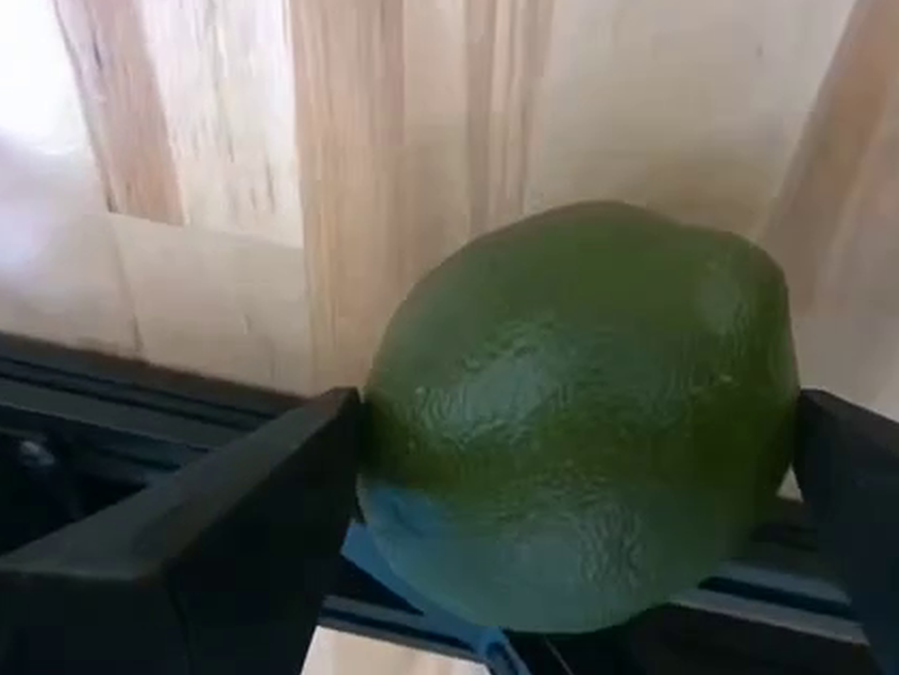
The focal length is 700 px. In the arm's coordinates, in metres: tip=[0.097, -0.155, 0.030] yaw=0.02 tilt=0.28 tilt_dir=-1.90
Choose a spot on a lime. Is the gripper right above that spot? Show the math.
Lime: pixel (578, 414)
Where the gripper would land: (579, 419)
Error right in the image ~ -0.001 m
Error up in the image ~ 0.017 m
Image right, in the arm's axes = (cos(yaw), sin(yaw)) = (cos(0.02), sin(0.02)) = (1.000, 0.020)
Image up, in the arm's axes = (-sin(yaw), cos(yaw)) = (-0.020, 1.000)
Move = error right * image right + error up * image up = -0.001 * (1.000, 0.020) + 0.017 * (-0.020, 1.000) = (-0.001, 0.017) m
Goal = tip + move = (0.097, -0.155) + (-0.001, 0.017) = (0.096, -0.138) m
Length of the move = sqrt((-0.001)**2 + 0.017**2) = 0.017 m
Lined up (within 0.02 m)? 0.017 < 0.02, so yes
